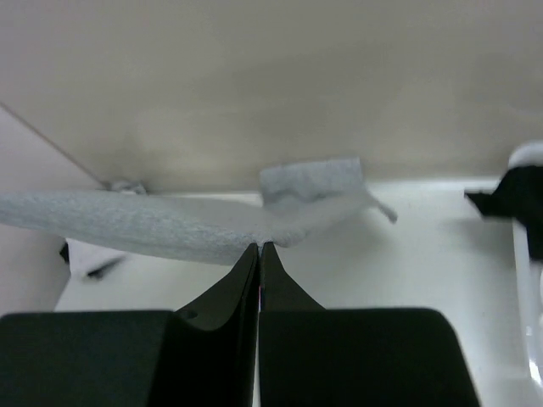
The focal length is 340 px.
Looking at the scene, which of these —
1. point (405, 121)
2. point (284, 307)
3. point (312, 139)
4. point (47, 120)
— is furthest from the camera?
point (47, 120)

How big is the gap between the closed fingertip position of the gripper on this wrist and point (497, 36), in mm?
413

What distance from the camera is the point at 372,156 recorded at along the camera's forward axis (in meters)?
0.62

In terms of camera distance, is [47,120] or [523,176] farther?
[47,120]

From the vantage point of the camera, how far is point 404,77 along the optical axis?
456 mm

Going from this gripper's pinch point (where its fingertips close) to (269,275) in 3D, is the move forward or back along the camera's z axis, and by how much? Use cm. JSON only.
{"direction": "back", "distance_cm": 4.4}

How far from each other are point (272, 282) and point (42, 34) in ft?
2.12

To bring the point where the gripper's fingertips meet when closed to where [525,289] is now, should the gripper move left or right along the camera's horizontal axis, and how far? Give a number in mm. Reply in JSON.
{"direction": "right", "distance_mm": 302}

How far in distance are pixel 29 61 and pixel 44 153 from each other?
29.1 centimetres

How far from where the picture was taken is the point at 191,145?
0.71 meters

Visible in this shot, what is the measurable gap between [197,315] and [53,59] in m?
0.68

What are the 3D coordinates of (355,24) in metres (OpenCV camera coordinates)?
(0.100, -0.223, 0.405)

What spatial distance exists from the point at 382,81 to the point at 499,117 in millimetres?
181

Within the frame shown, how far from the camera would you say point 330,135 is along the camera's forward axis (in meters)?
0.59

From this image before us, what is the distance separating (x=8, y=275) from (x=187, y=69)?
2.071 ft

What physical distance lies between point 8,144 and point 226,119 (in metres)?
0.53

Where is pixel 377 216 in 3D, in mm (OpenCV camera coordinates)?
(193, 19, 617)

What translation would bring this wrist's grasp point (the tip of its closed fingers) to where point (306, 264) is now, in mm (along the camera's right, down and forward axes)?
(67, 87, 466)

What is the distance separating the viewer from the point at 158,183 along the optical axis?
886mm

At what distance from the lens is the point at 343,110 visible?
533 millimetres

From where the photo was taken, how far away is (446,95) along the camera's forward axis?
46.6 centimetres

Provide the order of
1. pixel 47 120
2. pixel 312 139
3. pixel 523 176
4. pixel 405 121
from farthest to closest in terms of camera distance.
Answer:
pixel 47 120
pixel 312 139
pixel 405 121
pixel 523 176

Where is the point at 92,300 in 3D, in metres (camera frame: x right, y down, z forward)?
(-0.405, 0.212, 0.744)

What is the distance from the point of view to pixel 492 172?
1.900 feet

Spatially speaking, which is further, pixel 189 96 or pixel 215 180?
pixel 215 180

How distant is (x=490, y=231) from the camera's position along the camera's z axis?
535 mm

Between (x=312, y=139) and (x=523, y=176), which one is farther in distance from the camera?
(x=312, y=139)
